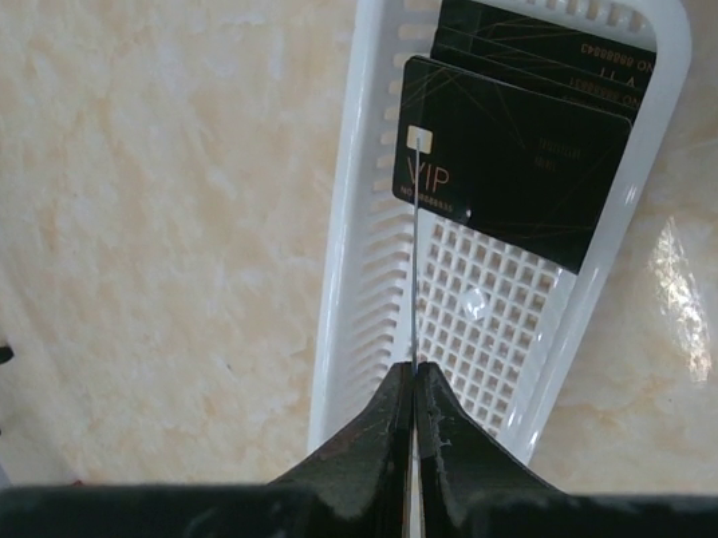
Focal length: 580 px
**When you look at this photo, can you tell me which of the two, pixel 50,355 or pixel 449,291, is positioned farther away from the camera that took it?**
That would be pixel 50,355.

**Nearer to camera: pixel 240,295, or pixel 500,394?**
Looks like pixel 500,394.

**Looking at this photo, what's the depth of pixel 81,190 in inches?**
Looks like 17.9 inches.

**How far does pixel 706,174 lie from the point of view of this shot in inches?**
Roughly 7.0 inches.

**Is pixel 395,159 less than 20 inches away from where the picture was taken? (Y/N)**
Y.

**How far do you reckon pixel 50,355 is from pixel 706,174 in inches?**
Close to 24.5 inches.

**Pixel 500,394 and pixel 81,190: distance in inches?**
The distance is about 13.8 inches.

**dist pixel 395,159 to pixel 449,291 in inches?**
Just about 2.5 inches.

